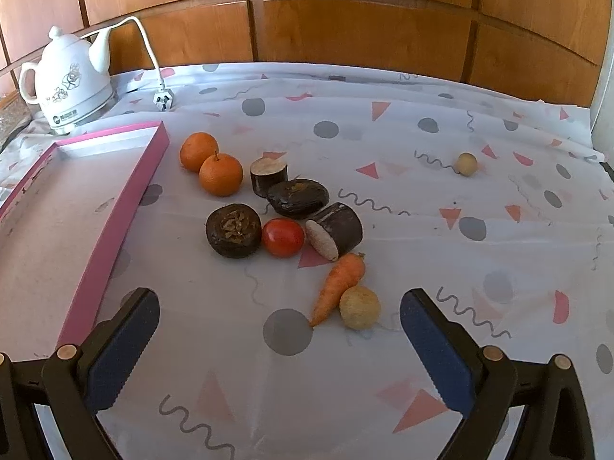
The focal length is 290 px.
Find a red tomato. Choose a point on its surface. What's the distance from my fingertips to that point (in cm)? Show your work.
Where the fingertips would meet: pixel (280, 283), depth ≈ 12.9 cm
Red tomato: pixel (282, 237), depth ≈ 20.5 cm
Forward = object depth - fingertip depth = 20.5 - 12.9 = 7.6 cm
Right of the fingertips ≈ 0.2 cm
Down from the fingertips ≈ -1.3 cm
Distance = sqrt(forward^2 + right^2 + down^2) = sqrt(7.6^2 + 0.2^2 + (-1.3)^2) = 7.7 cm
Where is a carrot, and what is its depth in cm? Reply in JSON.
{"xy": [338, 287], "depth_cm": 17.9}
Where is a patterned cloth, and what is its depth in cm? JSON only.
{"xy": [428, 231], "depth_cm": 22.5}
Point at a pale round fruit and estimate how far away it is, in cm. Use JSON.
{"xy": [360, 306], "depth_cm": 16.0}
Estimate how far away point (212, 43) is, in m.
0.473
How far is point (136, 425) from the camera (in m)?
0.119
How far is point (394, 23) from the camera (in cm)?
39.7
